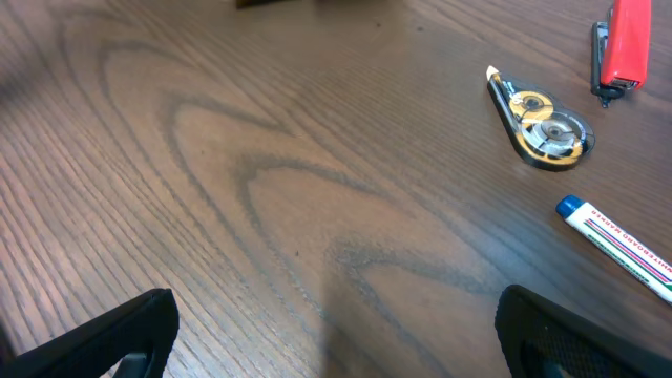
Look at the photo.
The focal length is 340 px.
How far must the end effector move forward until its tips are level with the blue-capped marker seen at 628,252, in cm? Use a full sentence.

The remaining forward travel before the fingers are even with the blue-capped marker seen at 628,252 is 7.9 centimeters.

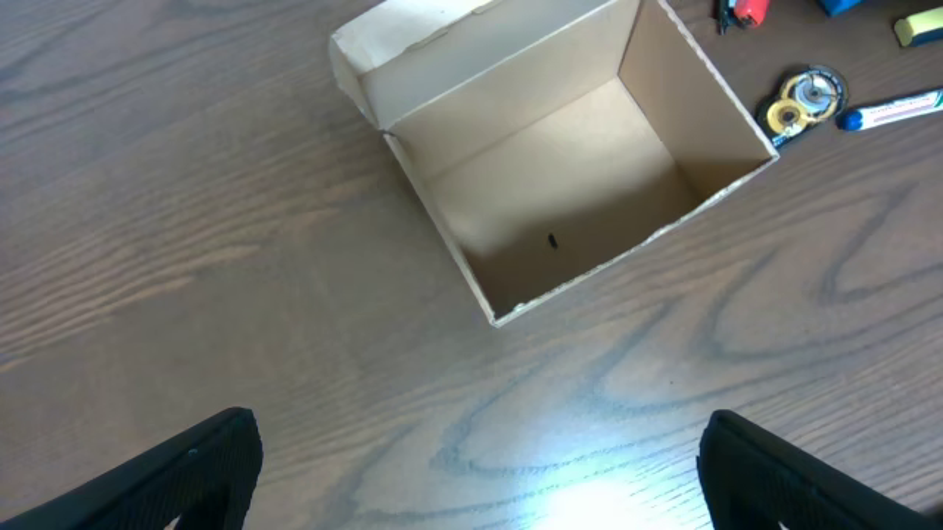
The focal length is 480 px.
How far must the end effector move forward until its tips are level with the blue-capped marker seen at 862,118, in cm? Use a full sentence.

The remaining forward travel before the fingers are even with the blue-capped marker seen at 862,118 is 29.4 centimeters.

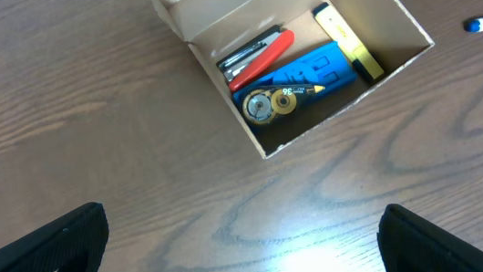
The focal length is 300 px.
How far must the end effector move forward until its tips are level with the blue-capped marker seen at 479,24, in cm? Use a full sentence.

The remaining forward travel before the fingers are even with the blue-capped marker seen at 479,24 is 29.3 centimeters.

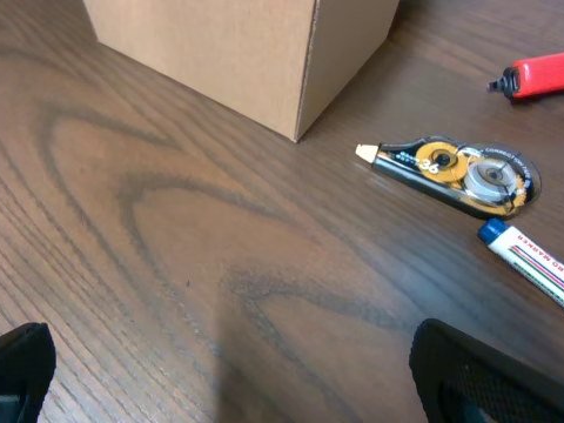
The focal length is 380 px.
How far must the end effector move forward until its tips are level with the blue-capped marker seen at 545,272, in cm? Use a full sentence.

The remaining forward travel before the fingers are even with the blue-capped marker seen at 545,272 is 8.3 centimeters.

